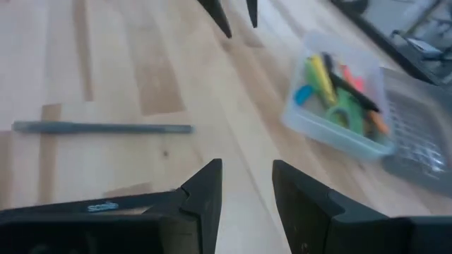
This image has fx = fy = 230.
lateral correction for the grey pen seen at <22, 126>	Left.
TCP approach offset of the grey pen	9.0 cm.
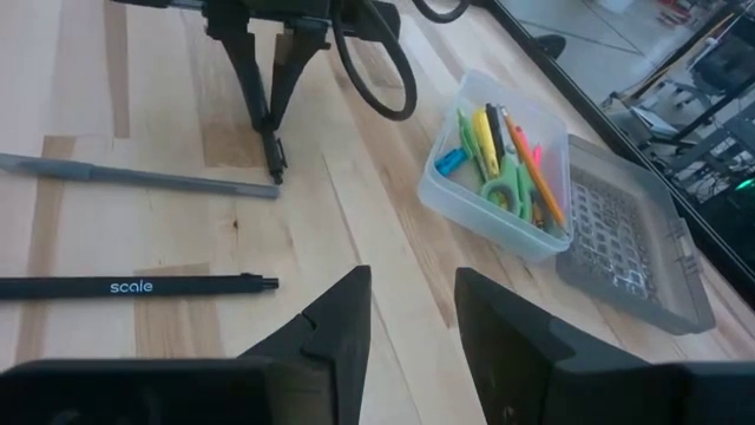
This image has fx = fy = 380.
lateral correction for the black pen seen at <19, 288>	Left.
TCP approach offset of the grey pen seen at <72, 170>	12.0 cm.
